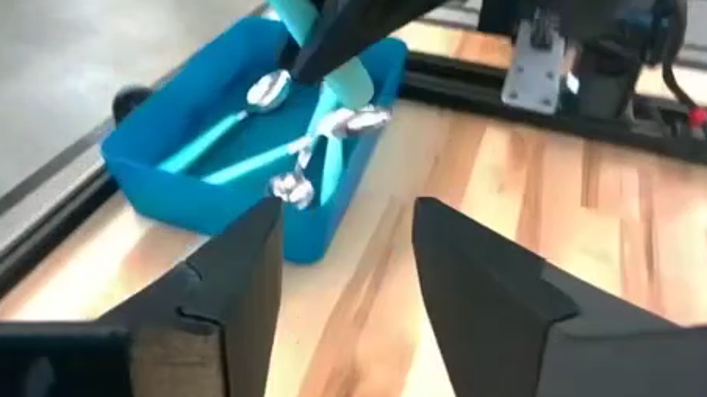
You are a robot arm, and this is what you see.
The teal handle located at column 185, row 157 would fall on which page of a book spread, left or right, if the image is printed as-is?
Left
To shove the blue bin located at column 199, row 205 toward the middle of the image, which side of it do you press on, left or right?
Left
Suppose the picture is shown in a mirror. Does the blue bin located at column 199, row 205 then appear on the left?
No
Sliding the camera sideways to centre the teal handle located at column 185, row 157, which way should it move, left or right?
Left
